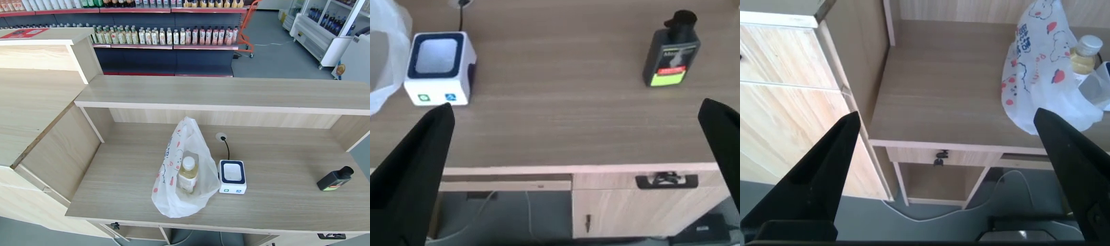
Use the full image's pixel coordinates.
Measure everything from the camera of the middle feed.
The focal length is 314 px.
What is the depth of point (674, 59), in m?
0.464
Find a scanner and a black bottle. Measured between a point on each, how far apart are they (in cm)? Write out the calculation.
Scanner: at (440, 70), depth ≈ 49.6 cm
Black bottle: at (670, 52), depth ≈ 45.0 cm
Difference in the image plane ≈ 34.9 cm
Depth difference = 49.6 - 45.0 = 4.6 cm
Distance = sqrt(difference in the image plane^2 + depth difference^2) = sqrt(34.9^2 + 4.6^2) = 35.2 cm
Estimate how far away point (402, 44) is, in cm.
54.3
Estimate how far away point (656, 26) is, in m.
0.599
